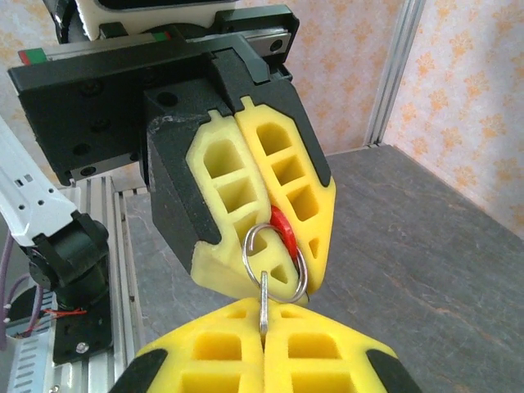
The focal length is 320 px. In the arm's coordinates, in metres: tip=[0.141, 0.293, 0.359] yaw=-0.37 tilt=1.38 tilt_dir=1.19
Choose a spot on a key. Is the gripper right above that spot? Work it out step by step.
Key: pixel (264, 296)
Going straight down, the gripper lands at: (266, 314)
Error right in the image ~ -0.001 m
Error up in the image ~ -0.004 m
Image right, in the arm's axes = (cos(yaw), sin(yaw)) = (cos(-0.37), sin(-0.37)) = (0.932, -0.362)
Image up, in the arm's axes = (-sin(yaw), cos(yaw)) = (0.362, 0.932)
Move = error right * image right + error up * image up = -0.001 * (0.932, -0.362) + (-0.004) * (0.362, 0.932) = (-0.002, -0.003) m
Goal = tip + move = (0.141, 0.293) + (-0.002, -0.003) = (0.139, 0.290) m
Length of the move = sqrt((-0.002)**2 + (-0.003)**2) = 0.004 m
Lined up (within 0.02 m)? 0.004 < 0.02, so yes
